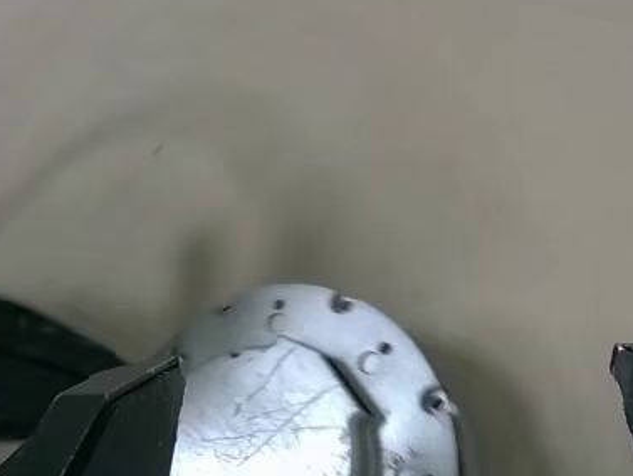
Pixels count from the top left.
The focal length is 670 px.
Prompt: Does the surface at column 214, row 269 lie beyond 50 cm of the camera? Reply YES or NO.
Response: NO.

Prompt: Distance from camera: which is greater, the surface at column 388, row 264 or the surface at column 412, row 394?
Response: surface at column 388, row 264

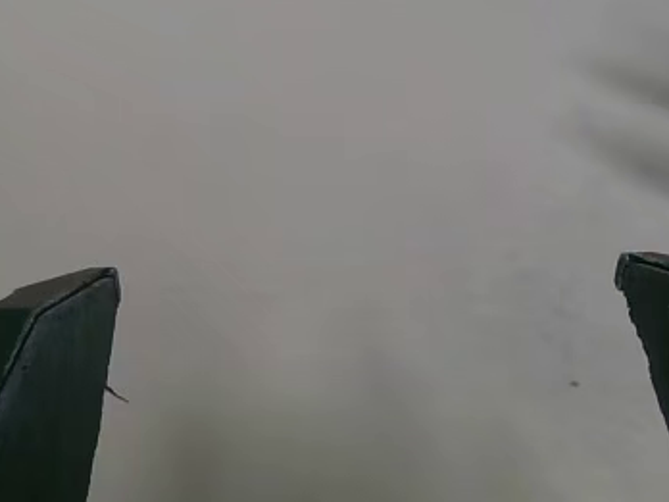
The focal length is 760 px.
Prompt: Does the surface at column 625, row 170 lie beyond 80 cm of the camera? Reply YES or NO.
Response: NO.

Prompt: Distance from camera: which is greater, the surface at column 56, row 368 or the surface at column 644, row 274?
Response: surface at column 644, row 274

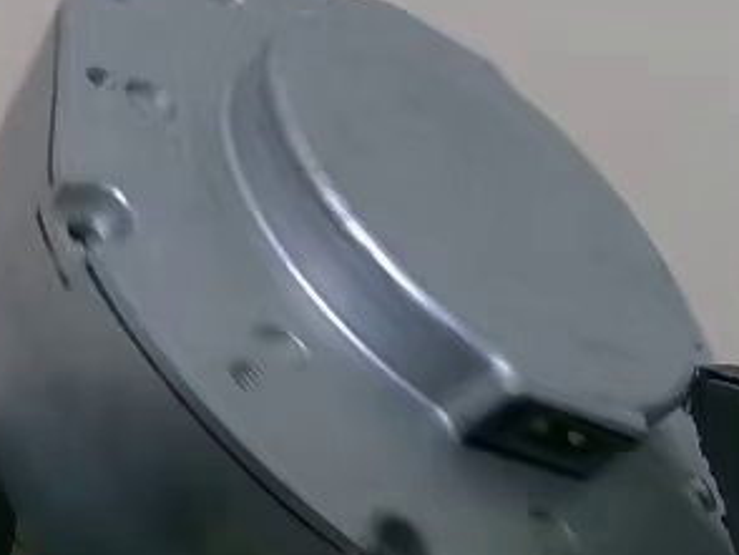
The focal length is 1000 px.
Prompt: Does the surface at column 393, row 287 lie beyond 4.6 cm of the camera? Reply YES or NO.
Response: YES.

